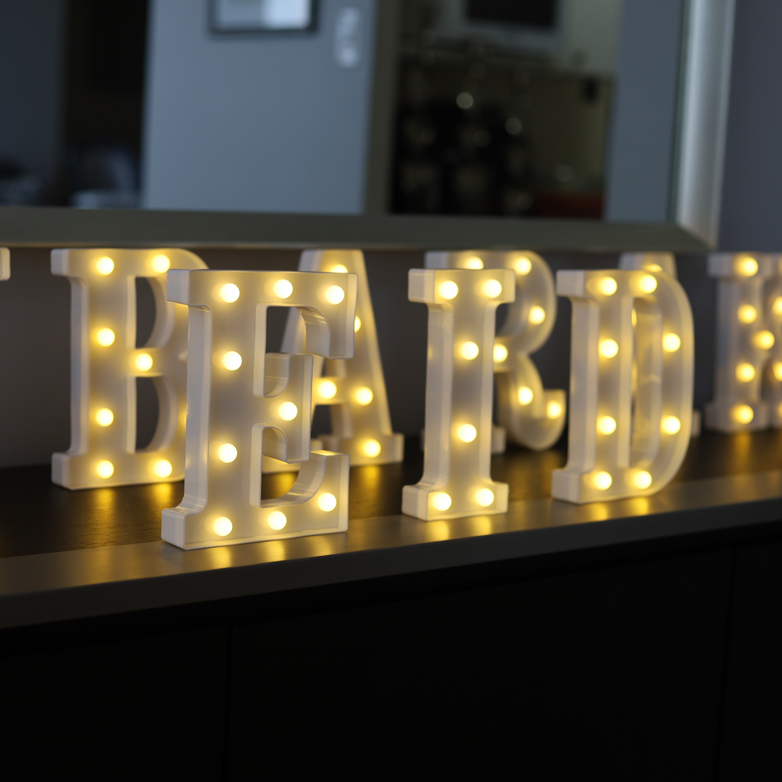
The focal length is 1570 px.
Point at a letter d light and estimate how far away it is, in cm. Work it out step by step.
Pixel: (608, 383)
Edges: (617, 497), (634, 270)
Size in pixels = √((634 − 617)² + (497 − 270)²) = 228 px
Actual size ≈ 21.4 cm
Depth = focal length × actual size ÷ size in pixels = 1570 × 21.4 ÷ 228 = 147.4 cm
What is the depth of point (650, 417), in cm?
150.2
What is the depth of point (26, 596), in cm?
114.7
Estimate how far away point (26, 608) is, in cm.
114.7
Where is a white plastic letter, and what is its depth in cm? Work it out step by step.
Pixel: (257, 407)
Edges: (248, 541), (267, 271)
Size in pixels = √((267 − 248)² + (541 − 271)²) = 271 px
Actual size ≈ 22.2 cm
Depth = focal length × actual size ÷ size in pixels = 1570 × 22.2 ÷ 271 = 128.6 cm
